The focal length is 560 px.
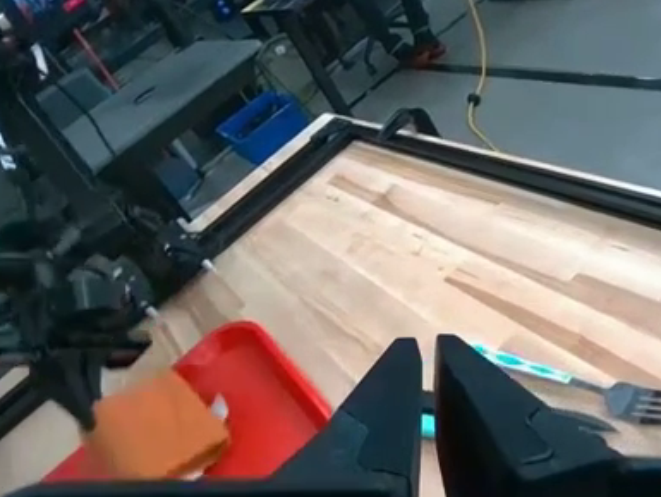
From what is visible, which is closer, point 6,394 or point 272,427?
point 272,427

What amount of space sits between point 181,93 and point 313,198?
554mm

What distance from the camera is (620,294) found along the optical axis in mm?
437

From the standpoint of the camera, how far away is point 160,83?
4.688 feet

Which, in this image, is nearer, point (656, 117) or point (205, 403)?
point (205, 403)

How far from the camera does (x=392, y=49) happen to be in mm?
3419

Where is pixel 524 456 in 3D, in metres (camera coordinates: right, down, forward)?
(0.021, 0.023, 0.058)

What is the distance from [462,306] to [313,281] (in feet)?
0.73

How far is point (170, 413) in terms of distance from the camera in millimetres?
570

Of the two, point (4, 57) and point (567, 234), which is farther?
point (4, 57)

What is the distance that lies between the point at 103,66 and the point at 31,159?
2819 millimetres

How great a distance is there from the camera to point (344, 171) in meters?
0.86

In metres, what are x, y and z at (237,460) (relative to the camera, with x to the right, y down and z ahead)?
(-0.088, 0.202, 0.533)

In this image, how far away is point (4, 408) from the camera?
85.4 centimetres

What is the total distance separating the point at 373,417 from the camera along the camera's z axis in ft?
0.23

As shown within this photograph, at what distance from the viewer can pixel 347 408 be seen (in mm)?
72

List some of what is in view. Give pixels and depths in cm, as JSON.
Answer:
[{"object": "fork", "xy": [617, 403], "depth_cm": 37.0}, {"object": "napkin", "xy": [162, 427], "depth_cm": 55.5}, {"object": "tray", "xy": [266, 374], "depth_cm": 60.4}]

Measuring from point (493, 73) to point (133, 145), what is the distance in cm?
215.9
